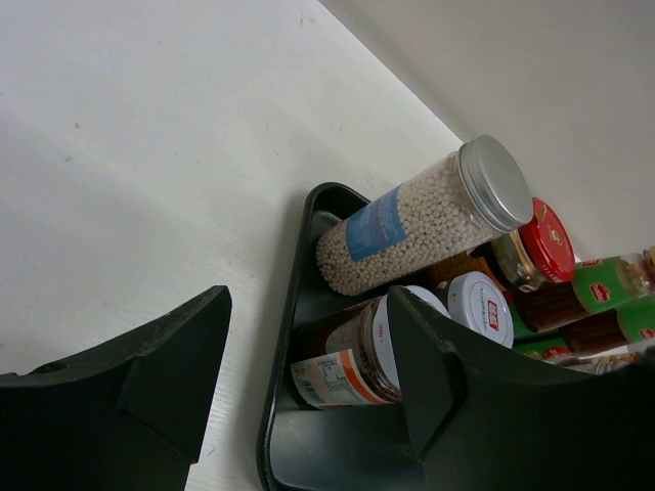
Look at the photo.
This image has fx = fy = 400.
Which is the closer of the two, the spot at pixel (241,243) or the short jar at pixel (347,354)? The short jar at pixel (347,354)
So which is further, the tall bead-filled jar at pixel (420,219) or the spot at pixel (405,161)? The spot at pixel (405,161)
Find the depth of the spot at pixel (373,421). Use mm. Around 298 millimetres
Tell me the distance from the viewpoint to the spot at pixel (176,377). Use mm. Around 97 millimetres
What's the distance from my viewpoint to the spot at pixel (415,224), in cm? Around 24.6 centimetres
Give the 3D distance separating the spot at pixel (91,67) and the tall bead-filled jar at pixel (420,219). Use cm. Around 23.2 centimetres
